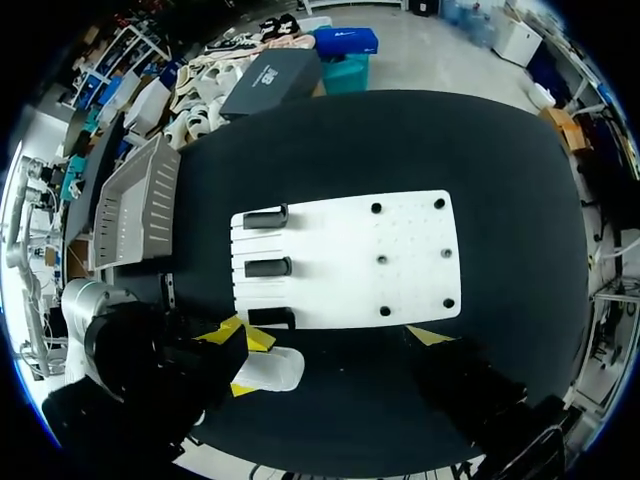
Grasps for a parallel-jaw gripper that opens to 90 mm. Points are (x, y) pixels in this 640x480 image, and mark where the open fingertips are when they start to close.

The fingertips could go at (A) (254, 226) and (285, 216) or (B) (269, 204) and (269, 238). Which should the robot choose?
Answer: B

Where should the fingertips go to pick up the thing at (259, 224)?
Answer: [[271, 205], [271, 237]]

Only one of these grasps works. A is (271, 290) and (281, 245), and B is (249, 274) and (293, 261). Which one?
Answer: A

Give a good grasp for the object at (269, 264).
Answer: [[273, 251], [275, 284]]

